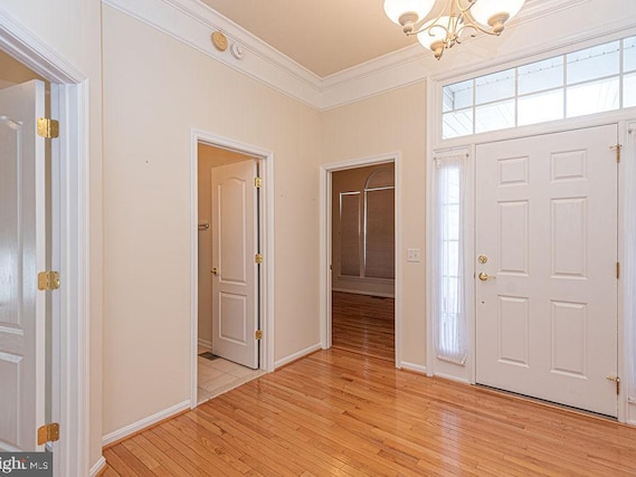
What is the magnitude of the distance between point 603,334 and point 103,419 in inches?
140

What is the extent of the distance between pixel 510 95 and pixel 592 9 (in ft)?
2.42

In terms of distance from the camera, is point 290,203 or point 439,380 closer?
point 439,380

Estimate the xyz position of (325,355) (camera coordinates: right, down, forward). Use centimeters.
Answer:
(10, 137, 369)

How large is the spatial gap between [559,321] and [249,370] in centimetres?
287

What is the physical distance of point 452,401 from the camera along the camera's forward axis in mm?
2583

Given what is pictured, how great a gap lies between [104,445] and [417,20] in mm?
3156

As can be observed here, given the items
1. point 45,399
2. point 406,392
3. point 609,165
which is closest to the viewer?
point 45,399

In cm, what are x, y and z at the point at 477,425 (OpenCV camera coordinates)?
(117, 136, 224)

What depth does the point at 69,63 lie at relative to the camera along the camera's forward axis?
1.68 m

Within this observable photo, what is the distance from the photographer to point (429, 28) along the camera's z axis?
1.82m

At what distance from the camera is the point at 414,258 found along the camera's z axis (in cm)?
318

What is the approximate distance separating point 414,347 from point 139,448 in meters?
2.42

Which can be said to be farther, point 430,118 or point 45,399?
point 430,118

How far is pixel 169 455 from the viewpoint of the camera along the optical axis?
80.3 inches

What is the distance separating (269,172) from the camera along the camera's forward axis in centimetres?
328

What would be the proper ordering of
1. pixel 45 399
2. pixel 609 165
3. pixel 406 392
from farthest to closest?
pixel 406 392 → pixel 609 165 → pixel 45 399

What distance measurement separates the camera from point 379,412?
2.45 m

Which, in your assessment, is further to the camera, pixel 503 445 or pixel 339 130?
pixel 339 130

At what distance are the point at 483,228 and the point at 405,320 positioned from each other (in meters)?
1.20

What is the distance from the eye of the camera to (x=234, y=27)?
9.33 feet

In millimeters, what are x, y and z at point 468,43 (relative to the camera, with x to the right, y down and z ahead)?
(1385, -1787, 2812)

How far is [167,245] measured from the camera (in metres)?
2.46
